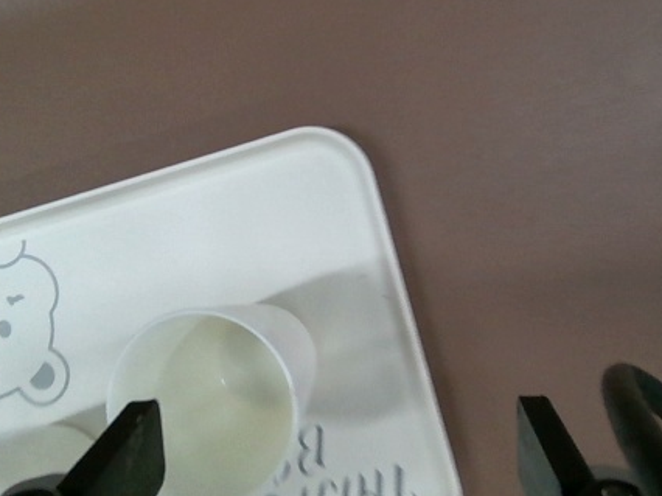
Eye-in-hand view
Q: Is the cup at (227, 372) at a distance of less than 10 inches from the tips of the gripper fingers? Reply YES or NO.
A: YES
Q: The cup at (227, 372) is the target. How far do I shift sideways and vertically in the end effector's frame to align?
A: 2.5 inches to the left; 1.9 inches down
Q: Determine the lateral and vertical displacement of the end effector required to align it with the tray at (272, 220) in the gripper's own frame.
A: 1.7 inches to the left; 1.0 inches up
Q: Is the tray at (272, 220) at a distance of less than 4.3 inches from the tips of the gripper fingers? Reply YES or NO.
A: NO
